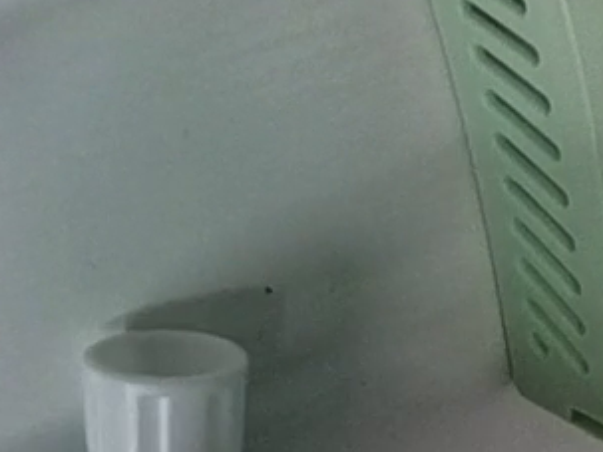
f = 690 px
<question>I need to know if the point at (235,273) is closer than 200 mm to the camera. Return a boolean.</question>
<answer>true</answer>
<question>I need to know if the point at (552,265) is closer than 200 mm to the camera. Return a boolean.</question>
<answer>true</answer>
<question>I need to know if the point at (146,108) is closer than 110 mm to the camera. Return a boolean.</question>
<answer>true</answer>
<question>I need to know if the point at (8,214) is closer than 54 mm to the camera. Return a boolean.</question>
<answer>false</answer>
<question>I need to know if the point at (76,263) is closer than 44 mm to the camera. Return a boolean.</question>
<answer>false</answer>
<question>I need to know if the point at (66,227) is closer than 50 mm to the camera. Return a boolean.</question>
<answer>false</answer>
